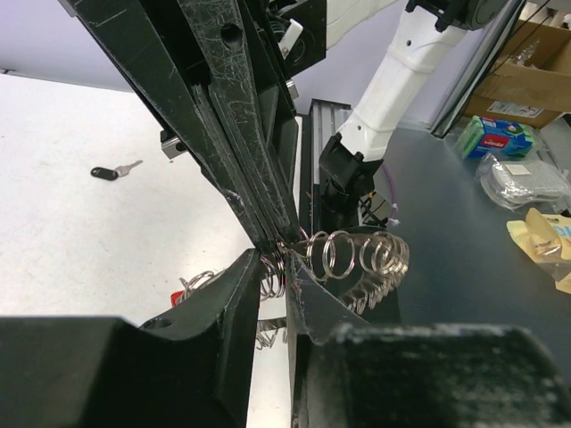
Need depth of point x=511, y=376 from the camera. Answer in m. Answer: 0.030 metres
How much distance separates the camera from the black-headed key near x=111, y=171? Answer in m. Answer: 0.609 metres
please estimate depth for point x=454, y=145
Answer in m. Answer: 0.801 metres
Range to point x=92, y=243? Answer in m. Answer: 0.528 metres
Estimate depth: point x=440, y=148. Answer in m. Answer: 0.787 metres
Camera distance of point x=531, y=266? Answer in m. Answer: 0.624 metres
